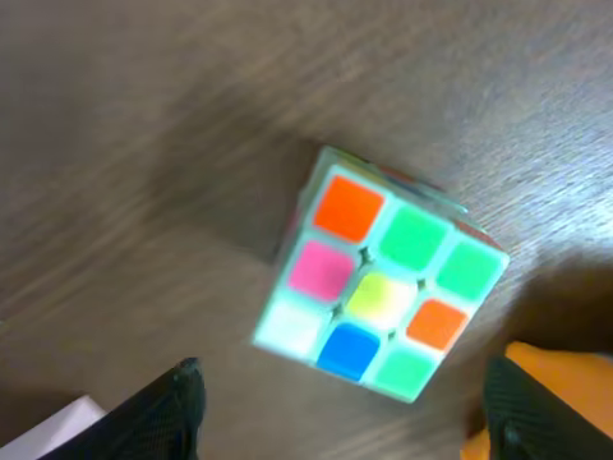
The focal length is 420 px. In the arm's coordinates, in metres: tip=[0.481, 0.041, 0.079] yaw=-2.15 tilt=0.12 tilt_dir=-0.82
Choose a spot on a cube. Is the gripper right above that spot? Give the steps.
Cube: at (392, 266)
Where the gripper would land: (330, 319)
Gap right in the picture ≈ 0.017 m
Gap up in the picture ≈ 0.017 m
Picture right, in the arm's axes = (cos(yaw), sin(yaw)) = (cos(-2.15), sin(-2.15)) = (-0.547, -0.837)
Picture up, in the arm's axes = (-sin(yaw), cos(yaw)) = (0.837, -0.547)
Move = gap right × picture right + gap up × picture up = 0.017 × (-0.547, -0.837) + 0.017 × (0.837, -0.547) = (0.005, -0.024) m
Target = tip + move = (0.481, 0.041) + (0.005, -0.024) = (0.486, 0.017) m
Distance to move = √(0.005² + (-0.024)²) = 0.025 m
Lined up (within 0.02 m)? 0.025 ≥ 0.02, so no
